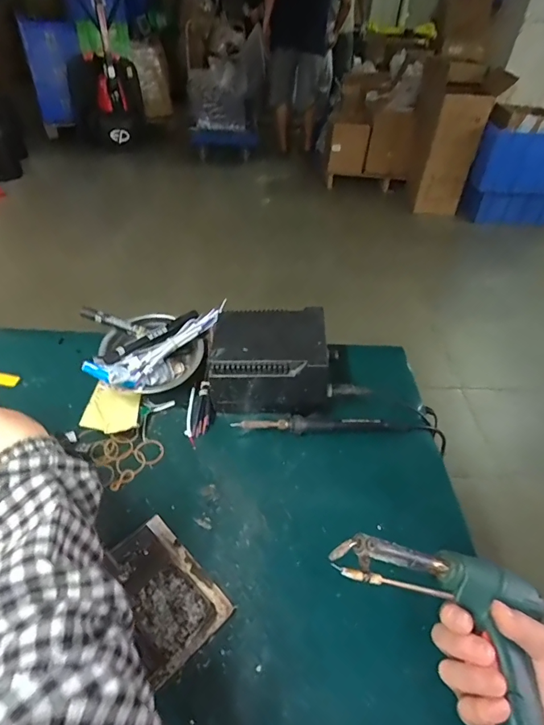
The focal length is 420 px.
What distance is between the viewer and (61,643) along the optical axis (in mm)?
203

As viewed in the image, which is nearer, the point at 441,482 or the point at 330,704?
the point at 330,704

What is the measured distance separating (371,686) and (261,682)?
92 millimetres

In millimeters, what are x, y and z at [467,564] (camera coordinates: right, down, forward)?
(149, 154, 320)

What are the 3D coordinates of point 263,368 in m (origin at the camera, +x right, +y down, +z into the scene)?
(-0.010, 0.007, 0.478)

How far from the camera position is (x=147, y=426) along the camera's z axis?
0.508 meters

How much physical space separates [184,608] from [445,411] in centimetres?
148.1

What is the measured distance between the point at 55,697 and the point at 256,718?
20.6 centimetres

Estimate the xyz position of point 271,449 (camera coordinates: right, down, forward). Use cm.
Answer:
(-0.1, 10.3, 49.6)

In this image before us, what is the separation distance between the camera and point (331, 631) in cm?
37.0

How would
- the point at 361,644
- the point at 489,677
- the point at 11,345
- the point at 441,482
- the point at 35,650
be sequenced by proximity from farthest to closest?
the point at 11,345
the point at 441,482
the point at 361,644
the point at 489,677
the point at 35,650

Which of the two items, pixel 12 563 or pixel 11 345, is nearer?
pixel 12 563

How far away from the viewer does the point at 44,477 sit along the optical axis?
0.897 feet

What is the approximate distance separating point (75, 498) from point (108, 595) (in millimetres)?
79

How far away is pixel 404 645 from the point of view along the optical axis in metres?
0.366

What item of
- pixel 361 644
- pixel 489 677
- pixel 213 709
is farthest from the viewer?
pixel 361 644

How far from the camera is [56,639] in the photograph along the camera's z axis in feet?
0.666

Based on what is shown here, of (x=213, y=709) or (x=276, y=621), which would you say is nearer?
(x=213, y=709)

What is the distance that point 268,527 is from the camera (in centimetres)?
42.7

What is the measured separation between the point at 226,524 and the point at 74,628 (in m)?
0.223

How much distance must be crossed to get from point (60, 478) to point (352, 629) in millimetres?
281

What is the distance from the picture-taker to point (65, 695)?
0.181 m

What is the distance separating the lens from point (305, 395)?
1.642 ft
